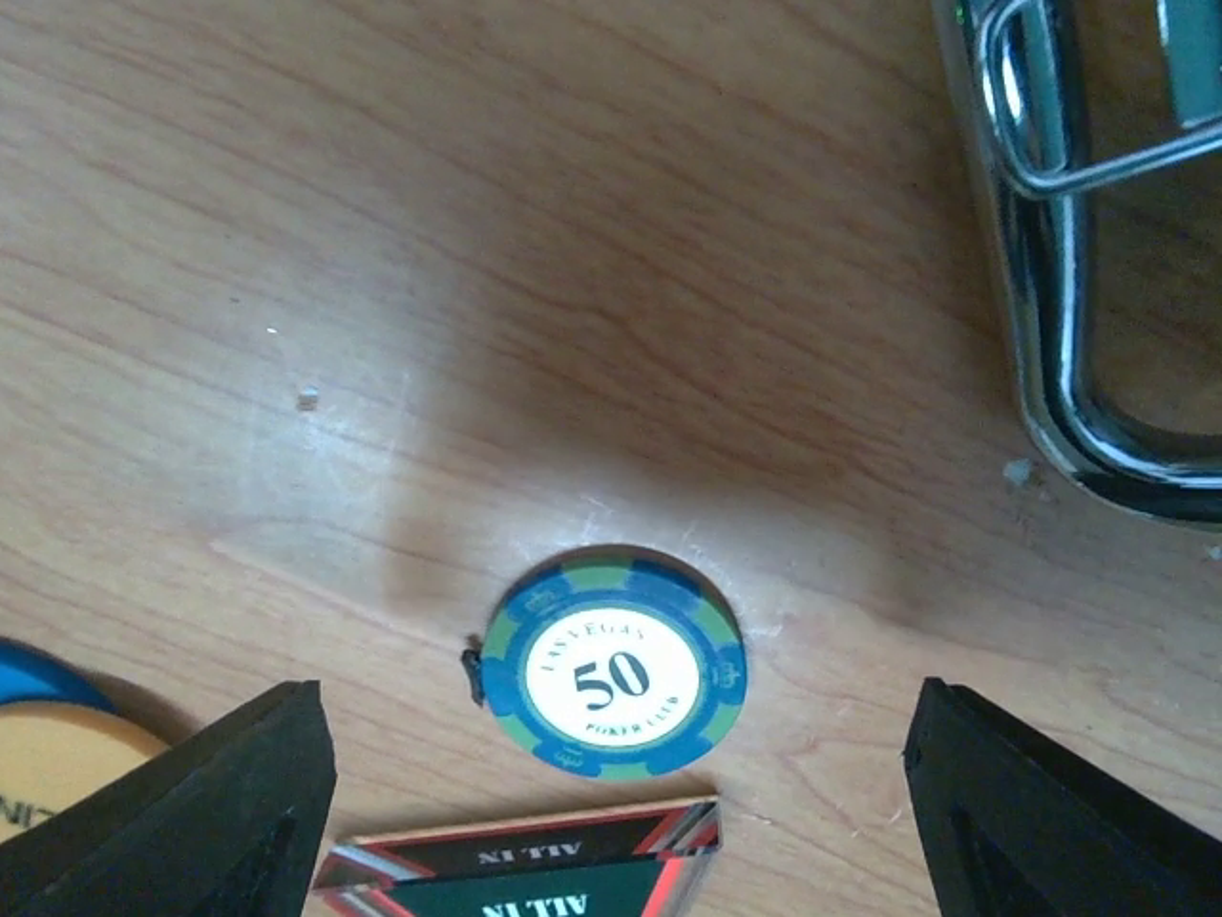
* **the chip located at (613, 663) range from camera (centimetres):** 11.1
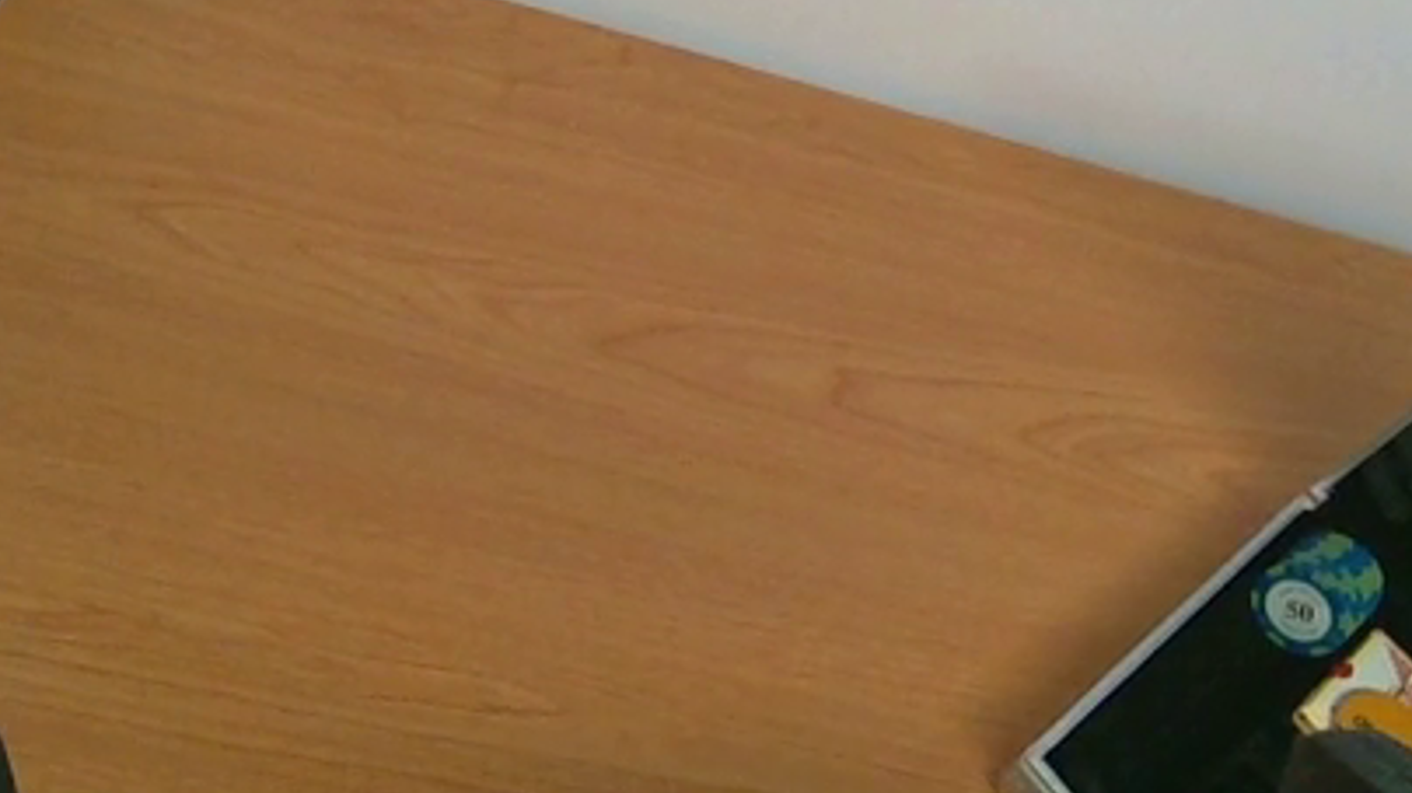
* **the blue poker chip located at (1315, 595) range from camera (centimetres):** 56.5
